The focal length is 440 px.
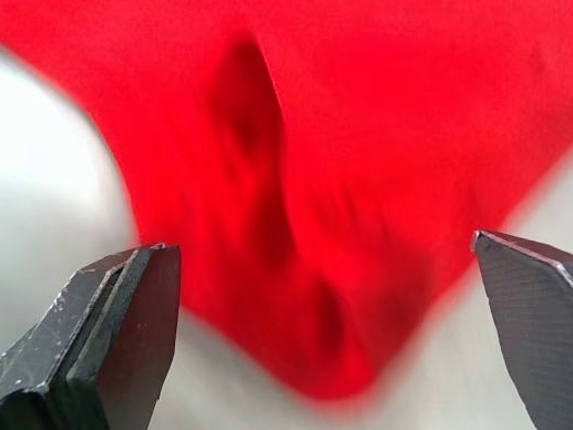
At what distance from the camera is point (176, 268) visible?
94mm

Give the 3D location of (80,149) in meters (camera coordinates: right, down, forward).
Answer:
(-0.055, -0.018, 0.116)

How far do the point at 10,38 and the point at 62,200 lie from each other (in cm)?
4.8

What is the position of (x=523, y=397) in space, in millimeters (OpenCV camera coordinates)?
(46, 35, 82)

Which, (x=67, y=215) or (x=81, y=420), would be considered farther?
(x=67, y=215)

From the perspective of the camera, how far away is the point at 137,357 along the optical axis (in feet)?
0.223

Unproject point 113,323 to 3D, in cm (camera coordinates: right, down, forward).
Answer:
(-2.5, 1.6, 6.2)

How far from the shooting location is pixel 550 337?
72 mm

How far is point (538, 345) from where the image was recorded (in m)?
0.075

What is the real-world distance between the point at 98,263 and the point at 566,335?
7.9 cm

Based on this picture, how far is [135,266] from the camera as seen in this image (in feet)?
0.244

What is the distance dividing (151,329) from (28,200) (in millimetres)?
61

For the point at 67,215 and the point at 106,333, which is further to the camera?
the point at 67,215

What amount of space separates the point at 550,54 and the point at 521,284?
0.402 feet

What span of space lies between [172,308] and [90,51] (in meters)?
0.080

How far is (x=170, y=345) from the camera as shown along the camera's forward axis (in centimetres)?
8.6

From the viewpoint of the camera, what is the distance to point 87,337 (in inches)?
2.35

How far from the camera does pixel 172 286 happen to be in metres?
0.090

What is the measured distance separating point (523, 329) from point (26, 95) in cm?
13.1

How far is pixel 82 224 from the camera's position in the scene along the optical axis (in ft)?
0.366
